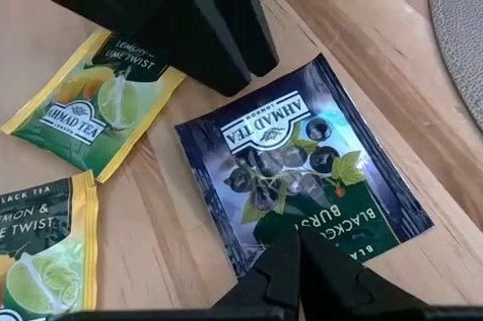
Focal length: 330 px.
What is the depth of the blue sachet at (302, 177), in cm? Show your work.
True size: about 5.4 cm
Edge pixels: (214, 221), (376, 142)
Size in pixels = sqrt((376 - 214)^2 + (221 - 142)^2) = 180 px
Distance from the camera = focal length * true size / size in pixels = 330 * 5.4 / 180 = 9.9 cm
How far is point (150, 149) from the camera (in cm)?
10.6
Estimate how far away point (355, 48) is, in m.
0.115
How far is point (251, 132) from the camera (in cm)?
10.3
